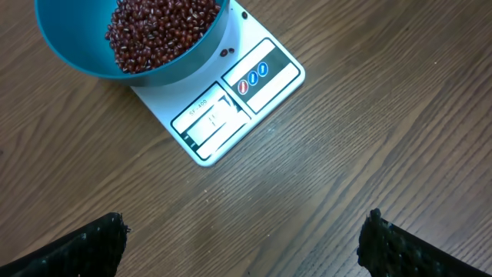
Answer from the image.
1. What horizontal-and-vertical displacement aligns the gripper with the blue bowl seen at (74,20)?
Correction is 0.163 m to the left and 0.070 m up.
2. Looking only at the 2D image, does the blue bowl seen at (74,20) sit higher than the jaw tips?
Yes.
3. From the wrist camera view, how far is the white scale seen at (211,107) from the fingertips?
Distance is 0.186 m.
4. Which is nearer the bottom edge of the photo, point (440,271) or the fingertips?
Point (440,271) is closer to the bottom edge than the fingertips.
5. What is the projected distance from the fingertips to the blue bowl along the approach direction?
Close to 0.188 m.
